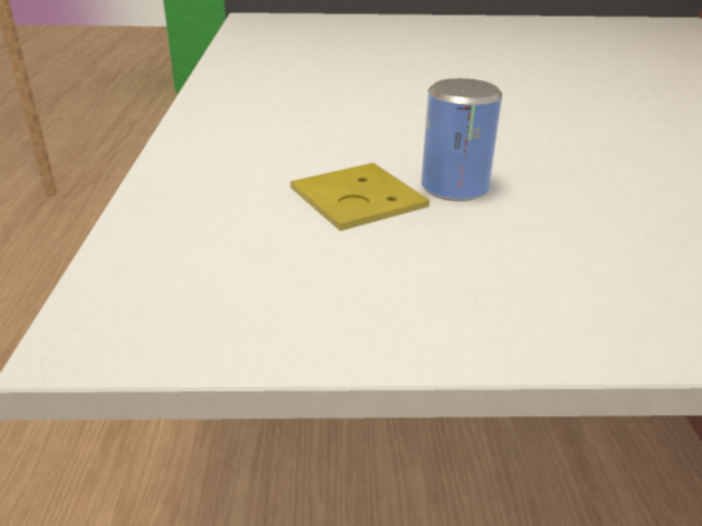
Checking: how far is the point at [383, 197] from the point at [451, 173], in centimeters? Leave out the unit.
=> 7.3
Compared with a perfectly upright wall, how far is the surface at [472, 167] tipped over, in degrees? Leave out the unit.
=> 0
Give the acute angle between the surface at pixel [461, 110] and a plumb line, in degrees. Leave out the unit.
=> 0
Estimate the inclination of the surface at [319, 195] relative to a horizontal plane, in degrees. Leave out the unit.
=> 0
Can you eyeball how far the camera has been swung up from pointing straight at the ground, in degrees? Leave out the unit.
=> 58
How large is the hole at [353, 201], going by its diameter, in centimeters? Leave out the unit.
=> 3.2
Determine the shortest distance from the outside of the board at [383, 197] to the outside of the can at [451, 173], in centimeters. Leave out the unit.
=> 1.4
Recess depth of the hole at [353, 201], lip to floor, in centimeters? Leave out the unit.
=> 0.4
